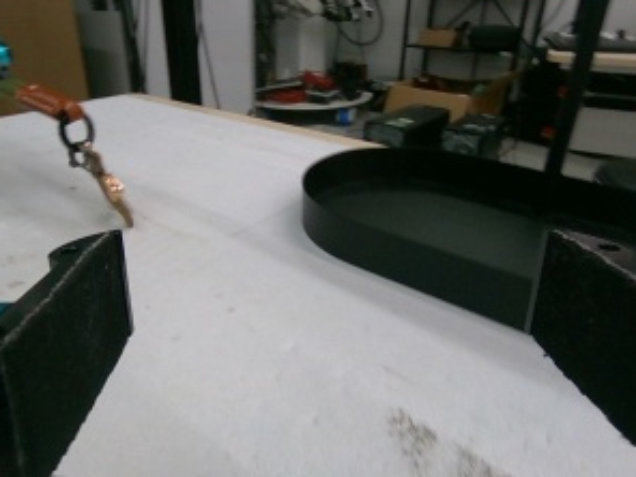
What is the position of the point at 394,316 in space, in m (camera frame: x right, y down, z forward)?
(0.039, 0.040, 0.244)

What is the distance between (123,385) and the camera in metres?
0.194

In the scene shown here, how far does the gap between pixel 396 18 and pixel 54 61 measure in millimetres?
2341

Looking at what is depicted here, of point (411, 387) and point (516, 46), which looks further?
point (516, 46)

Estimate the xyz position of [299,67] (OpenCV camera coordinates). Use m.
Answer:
(-0.131, -1.201, 3.268)

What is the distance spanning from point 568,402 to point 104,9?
260.8cm

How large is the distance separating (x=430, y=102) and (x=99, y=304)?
2.791 m

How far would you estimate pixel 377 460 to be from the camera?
17.0cm

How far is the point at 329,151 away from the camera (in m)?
0.483

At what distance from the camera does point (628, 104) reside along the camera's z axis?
1.790m

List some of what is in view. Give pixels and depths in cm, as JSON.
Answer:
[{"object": "key", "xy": [112, 192], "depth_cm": 31.0}]

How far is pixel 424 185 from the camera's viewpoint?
400 mm

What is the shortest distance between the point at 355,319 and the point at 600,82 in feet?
7.682

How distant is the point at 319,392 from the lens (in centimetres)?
19.7

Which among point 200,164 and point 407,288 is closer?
point 407,288

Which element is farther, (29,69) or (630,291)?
(29,69)

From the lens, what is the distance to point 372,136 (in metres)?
1.785

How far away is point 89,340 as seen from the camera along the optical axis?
0.074 m
